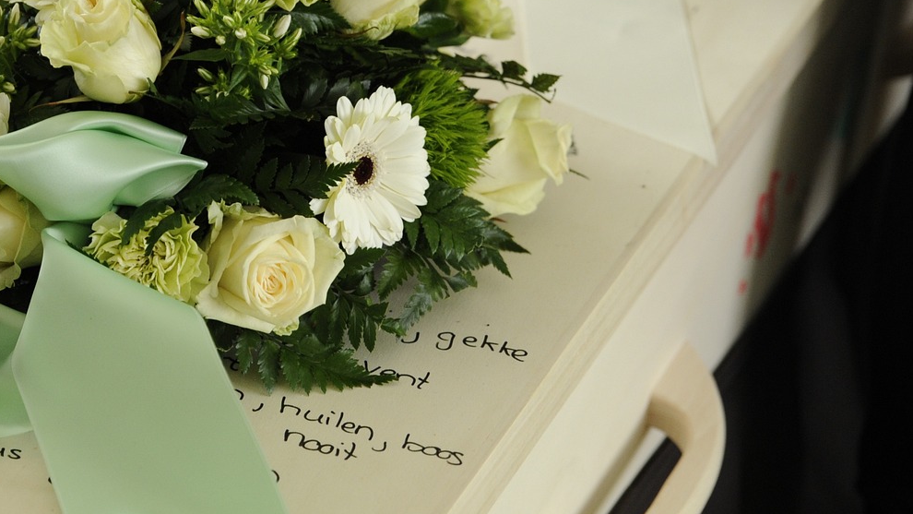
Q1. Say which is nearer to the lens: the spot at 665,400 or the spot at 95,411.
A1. The spot at 95,411.

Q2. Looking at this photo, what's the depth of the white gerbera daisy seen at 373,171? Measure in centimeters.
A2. ~119.5 cm.

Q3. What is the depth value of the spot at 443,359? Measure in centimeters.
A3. ~122.8 cm.

